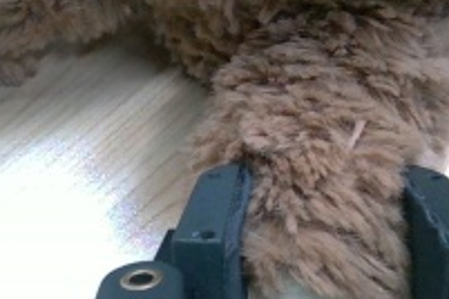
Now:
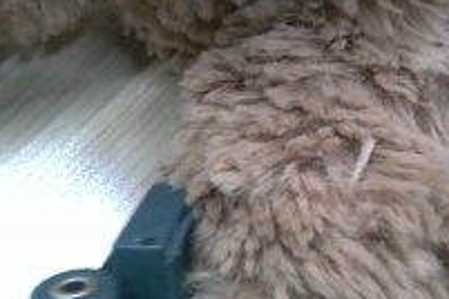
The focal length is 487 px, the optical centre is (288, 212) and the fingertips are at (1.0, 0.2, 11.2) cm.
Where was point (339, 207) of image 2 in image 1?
[338, 161]
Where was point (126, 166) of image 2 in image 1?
[144, 153]
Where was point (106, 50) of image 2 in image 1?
[126, 56]
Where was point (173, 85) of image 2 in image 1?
[188, 86]
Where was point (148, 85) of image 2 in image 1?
[164, 87]
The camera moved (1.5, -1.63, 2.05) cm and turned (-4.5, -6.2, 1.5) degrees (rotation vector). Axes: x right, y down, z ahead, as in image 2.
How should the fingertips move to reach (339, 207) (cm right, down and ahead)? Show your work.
In image 1: (338, 161)
Lens distortion: small
Corrected for the turn = (338, 161) rotated by (4.5, 6.2, -1.5) degrees = (391, 119)
Parallax in y = 119 − 207 = -88 px
Pixels from centre = 119 − 212 = -93 px
Depth = (focal length × move down − pixels from centre × move ahead) / parallax = (487 × (-1.63) − (-93) × 2.05) / (-88) = (-793.81 − (-190.65)) / (-88) = -603.16 / (-88) = 6.9 cm
Right of the camera = (x − centre x) × depth / focal length = (339 − 288) × 6.9 / 487 = 0.7 cm
Down from the camera = (y − centre y) × depth / focal length = (207 − 212) × 6.9 / 487 = -0.1 cm
From the fingertips = (right, down, depth) − fingertips = (0.7, -0.1, 6.9) − (1.0, 0.2, 11.2) = (-0.3, -0.3, -4.3) cm
Would closing now pinch that exact spot? maybe
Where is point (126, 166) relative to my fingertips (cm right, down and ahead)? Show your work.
In image 1: (144, 153)
Lens distortion: small
Corrected for the turn = (144, 153) rotated by (4.5, 6.2, -1.5) degrees = (196, 119)
Parallax in x = 196 − 126 = 70 px
Pixels from centre = 196 − 288 = -92 px
Depth = (focal length × move right − pixels from centre × move ahead) / parallax = (487 × 1.5 − (-92) × 2.05) / 70 = (730.5 − (-188.6)) / 70 = 919.1 / 70 = 13.1 cm
Right of the camera = (x − centre x) × depth / focal length = (126 − 288) × 13.1 / 487 = -4.4 cm
Down from the camera = (y − centre y) × depth / focal length = (166 − 212) × 13.1 / 487 = -1.2 cm
From the fingertips = (right, down, depth) − fingertips = (-4.4, -1.2, 13.1) − (1.0, 0.2, 11.2) = (-5.4, -1.4, 1.9) cm
Would closing now pinch that exact spot? no
